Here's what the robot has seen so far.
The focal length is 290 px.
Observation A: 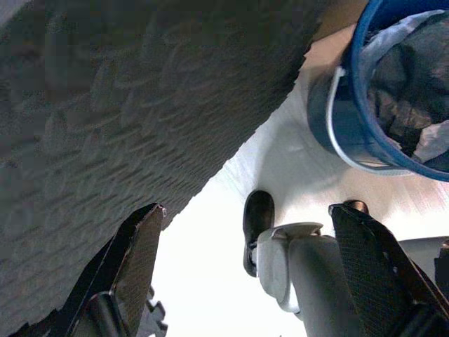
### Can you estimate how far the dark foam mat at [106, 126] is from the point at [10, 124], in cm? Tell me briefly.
The distance is about 4.5 cm.

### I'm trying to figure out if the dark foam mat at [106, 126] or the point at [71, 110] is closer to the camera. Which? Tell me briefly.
The point at [71, 110] is nearer the lens.

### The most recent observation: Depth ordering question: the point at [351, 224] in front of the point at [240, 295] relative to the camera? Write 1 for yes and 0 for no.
1

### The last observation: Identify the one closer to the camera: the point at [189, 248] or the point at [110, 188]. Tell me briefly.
Pretty sure it's the point at [110, 188].

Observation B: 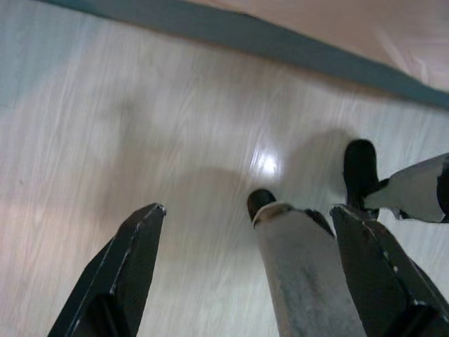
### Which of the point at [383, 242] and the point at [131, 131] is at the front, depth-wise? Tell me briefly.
The point at [383, 242], by the look of it.

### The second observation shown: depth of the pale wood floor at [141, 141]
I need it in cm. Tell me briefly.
Its depth is about 62.9 cm.

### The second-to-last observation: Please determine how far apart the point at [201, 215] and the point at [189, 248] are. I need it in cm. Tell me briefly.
~7.6 cm

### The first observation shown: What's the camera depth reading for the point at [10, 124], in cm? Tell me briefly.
It's roughly 10.8 cm from the lens.

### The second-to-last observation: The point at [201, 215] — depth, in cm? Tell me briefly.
I'd estimate 63.5 cm.

